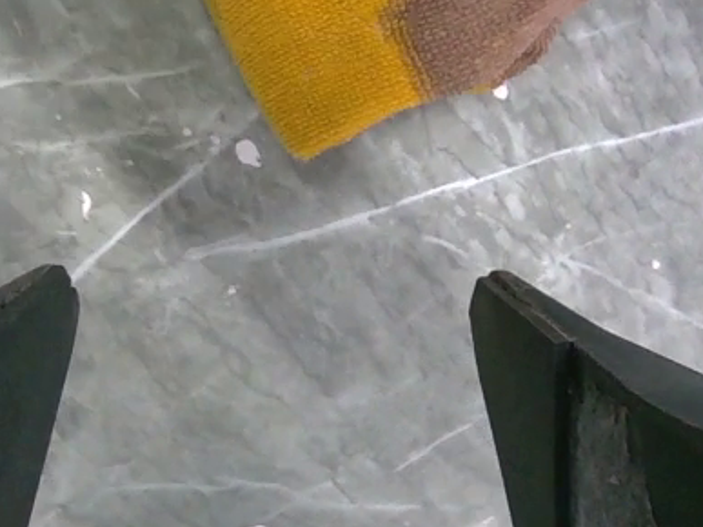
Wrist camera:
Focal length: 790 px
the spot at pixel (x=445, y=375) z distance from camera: 10 in
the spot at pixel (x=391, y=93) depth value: 6 in
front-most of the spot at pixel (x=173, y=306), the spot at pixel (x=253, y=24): the spot at pixel (x=253, y=24)
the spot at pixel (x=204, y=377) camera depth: 8 in
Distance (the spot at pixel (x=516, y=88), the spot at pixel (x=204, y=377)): 6 in
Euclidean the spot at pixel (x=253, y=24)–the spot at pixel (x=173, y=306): 3 in
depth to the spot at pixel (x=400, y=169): 10 in
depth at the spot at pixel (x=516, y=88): 10 in
